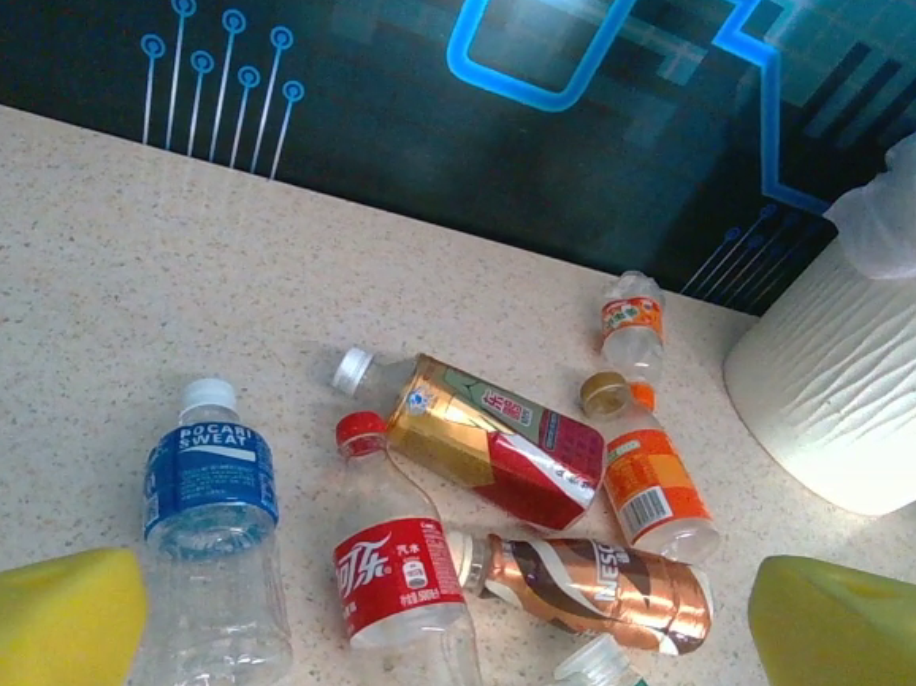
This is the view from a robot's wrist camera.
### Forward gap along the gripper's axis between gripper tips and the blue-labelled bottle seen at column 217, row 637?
10.0 centimeters.

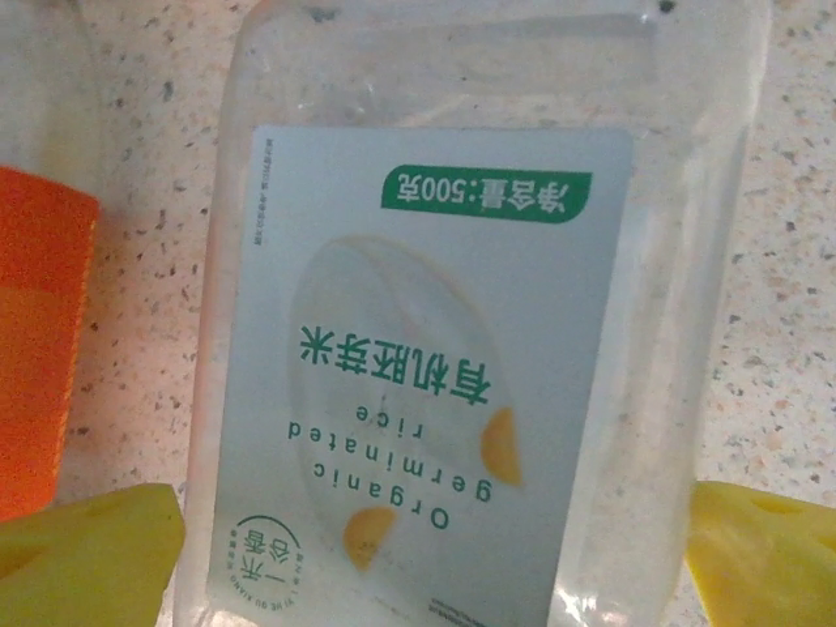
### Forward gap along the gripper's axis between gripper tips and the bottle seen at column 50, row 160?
7.8 centimeters.

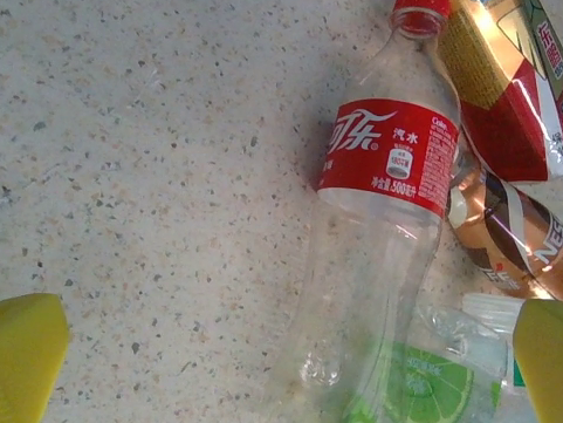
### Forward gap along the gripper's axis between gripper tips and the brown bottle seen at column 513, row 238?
14.8 centimeters.

